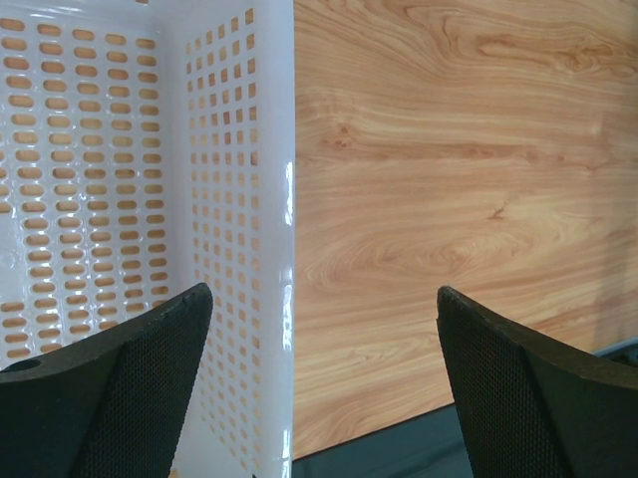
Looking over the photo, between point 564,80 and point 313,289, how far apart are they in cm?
34.7

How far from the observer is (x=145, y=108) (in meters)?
0.239

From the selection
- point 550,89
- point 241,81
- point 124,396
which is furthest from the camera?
point 550,89

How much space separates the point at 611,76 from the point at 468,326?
481 mm

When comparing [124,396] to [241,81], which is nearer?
[124,396]

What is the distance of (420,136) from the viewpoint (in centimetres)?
33.6

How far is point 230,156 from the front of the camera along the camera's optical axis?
0.646 ft

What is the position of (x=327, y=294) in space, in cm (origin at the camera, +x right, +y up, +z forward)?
(0.1, -4.3, 32.3)

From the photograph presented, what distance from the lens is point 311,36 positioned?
0.277m

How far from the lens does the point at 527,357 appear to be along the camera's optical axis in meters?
0.084

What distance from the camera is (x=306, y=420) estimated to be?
33.7 cm

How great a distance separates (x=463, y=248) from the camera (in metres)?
0.384

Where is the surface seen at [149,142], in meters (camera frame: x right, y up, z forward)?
(-0.111, 0.062, 0.243)

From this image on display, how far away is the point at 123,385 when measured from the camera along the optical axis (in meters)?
0.084

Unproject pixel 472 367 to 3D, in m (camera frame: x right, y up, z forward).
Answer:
(0.042, -0.037, 0.112)

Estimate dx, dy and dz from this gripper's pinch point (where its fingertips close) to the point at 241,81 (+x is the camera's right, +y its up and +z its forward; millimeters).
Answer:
(-38, 96, 32)

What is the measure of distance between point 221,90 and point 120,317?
0.523 ft

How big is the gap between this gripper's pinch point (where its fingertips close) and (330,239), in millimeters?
167

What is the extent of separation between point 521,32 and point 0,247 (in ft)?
1.469

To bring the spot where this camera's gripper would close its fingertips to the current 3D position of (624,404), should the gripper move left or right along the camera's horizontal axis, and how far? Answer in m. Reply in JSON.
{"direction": "right", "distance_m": 0.045}

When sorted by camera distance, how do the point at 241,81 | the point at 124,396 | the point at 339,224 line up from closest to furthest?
the point at 124,396 → the point at 241,81 → the point at 339,224

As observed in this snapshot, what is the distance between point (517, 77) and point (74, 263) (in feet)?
1.333

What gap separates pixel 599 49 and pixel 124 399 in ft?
1.776

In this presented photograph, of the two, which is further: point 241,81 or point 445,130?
point 445,130

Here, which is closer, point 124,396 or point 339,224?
point 124,396

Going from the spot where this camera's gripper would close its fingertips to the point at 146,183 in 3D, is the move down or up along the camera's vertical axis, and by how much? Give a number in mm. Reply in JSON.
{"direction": "up", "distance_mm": 57}

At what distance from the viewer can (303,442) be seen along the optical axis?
1.113 ft
